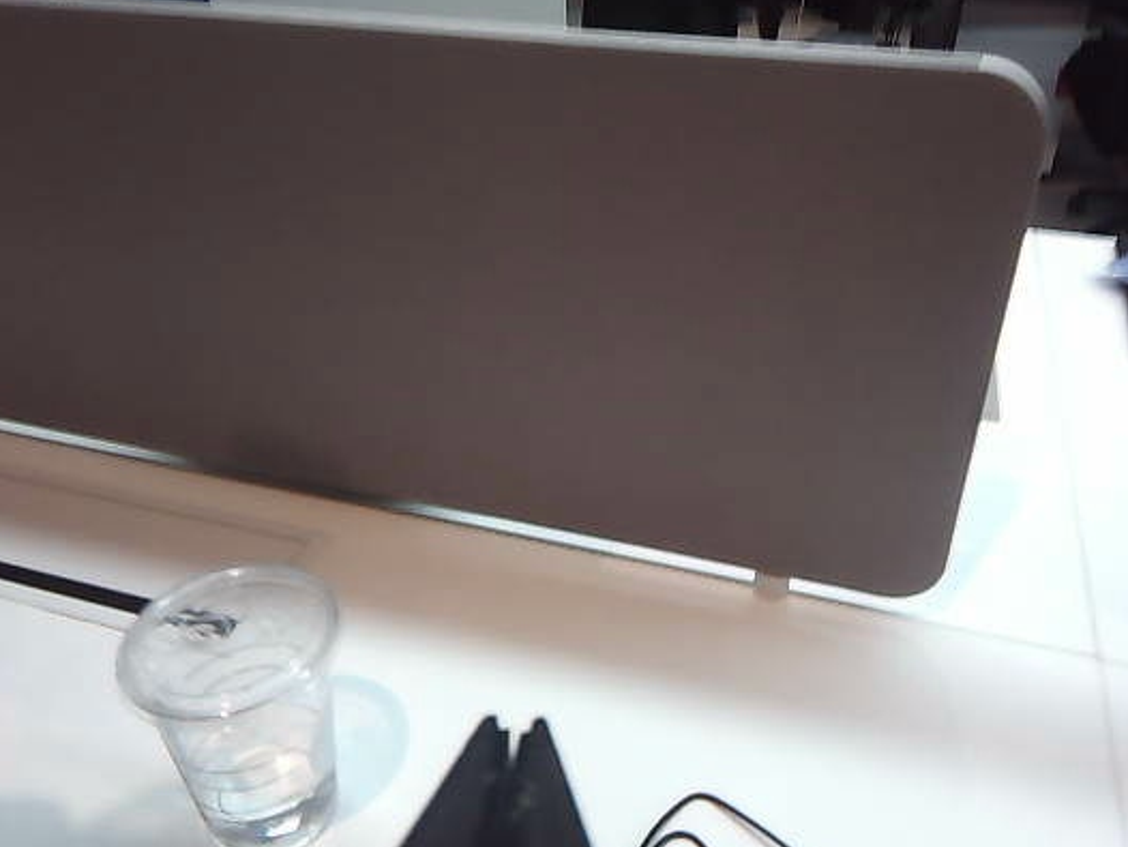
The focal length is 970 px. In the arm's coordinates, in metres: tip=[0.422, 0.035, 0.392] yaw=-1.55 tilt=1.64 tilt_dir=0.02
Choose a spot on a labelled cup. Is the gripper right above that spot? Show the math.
Labelled cup: pixel (241, 708)
Going straight down, the gripper lands: below the image
Error right in the image ≈ -0.149 m
Error up in the image ≈ 0.239 m
Image right, in the arm's axes = (cos(yaw), sin(yaw)) = (cos(-1.55), sin(-1.55)) = (0.021, -1.000)
Image up, in the arm's axes = (-sin(yaw), cos(yaw)) = (1.000, 0.021)
Move = error right × image right + error up × image up = -0.149 × (0.021, -1.000) + 0.239 × (1.000, 0.021) = (0.236, 0.154) m
New position = tip + move = (0.422, 0.035) + (0.236, 0.154) = (0.658, 0.189) m
Length of the move = √(0.236² + 0.154²) = 0.282 m
Lined up (within 0.02 m)? 0.282 ≥ 0.02, so no
